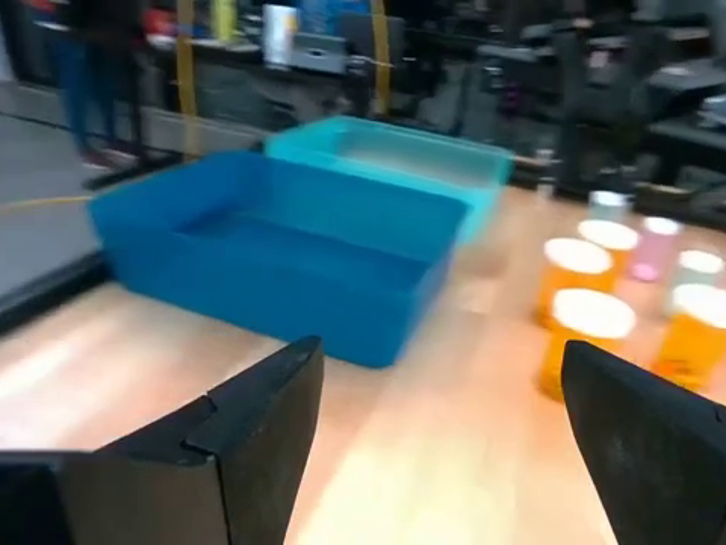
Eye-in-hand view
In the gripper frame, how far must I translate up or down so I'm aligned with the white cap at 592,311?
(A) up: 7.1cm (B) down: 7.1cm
B
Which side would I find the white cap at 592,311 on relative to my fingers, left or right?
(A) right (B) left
A
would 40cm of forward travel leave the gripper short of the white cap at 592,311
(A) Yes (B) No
B
